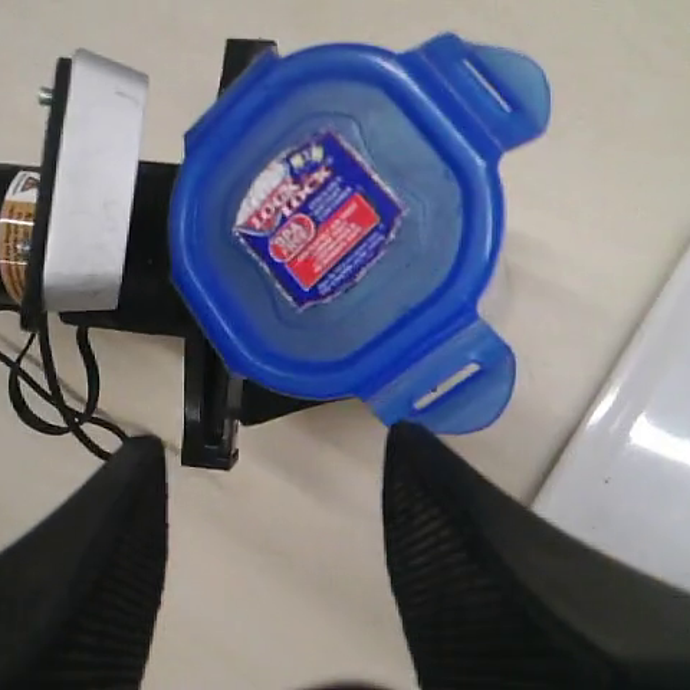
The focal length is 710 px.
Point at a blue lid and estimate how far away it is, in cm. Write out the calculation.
Pixel: (338, 201)
Edge pixels: (328, 399), (374, 48)
Apparent size = √((374 - 328)² + (399 - 48)²) = 354 px
Physical size ≈ 9.2 cm
Distance = focal length · physical size / apparent size = 710 · 9.2 / 354 = 18.5 cm
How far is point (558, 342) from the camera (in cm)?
32.5
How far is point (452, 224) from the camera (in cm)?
17.7
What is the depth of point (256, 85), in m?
0.198
